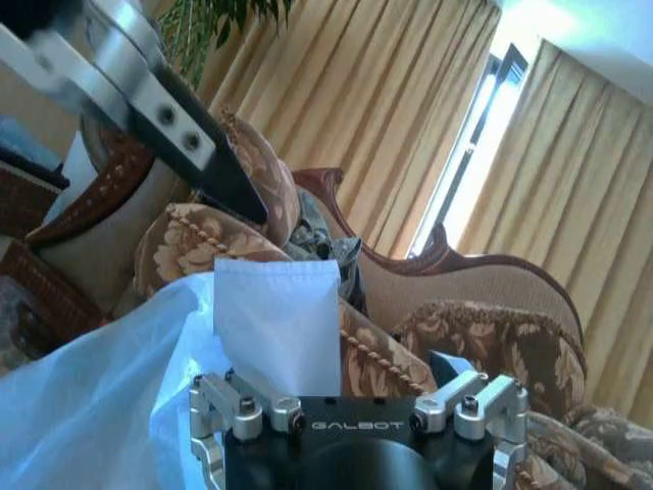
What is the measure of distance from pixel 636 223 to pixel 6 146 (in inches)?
131.07

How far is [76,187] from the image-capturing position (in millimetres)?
1492

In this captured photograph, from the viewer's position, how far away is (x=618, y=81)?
88.12 inches

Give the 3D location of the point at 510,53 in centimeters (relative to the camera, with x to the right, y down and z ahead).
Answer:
(136.3, -113.0, 249.8)

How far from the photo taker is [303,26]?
8.161 feet

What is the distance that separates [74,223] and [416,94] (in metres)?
2.153

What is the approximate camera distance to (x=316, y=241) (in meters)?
1.378

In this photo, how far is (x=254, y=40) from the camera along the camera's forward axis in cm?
249.5

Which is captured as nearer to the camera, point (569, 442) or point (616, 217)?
point (569, 442)

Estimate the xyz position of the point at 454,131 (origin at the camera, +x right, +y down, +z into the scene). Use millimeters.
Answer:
(871, -639, 2329)

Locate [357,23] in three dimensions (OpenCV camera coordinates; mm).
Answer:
(198, -1264, 2438)

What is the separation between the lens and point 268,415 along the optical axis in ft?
0.406

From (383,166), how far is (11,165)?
1.940m

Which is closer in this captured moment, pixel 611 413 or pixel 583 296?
pixel 611 413

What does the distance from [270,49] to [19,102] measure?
63.33 inches

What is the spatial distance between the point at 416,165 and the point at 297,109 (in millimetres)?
924

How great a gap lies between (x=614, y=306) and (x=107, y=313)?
9.112ft

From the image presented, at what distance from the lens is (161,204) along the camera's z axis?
803 millimetres

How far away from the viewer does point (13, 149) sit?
112.1cm

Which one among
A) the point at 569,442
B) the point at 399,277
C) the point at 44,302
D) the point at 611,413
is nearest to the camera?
the point at 44,302

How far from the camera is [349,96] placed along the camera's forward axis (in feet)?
7.951

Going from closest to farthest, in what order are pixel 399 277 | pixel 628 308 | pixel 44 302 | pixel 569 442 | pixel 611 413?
1. pixel 44 302
2. pixel 569 442
3. pixel 611 413
4. pixel 399 277
5. pixel 628 308
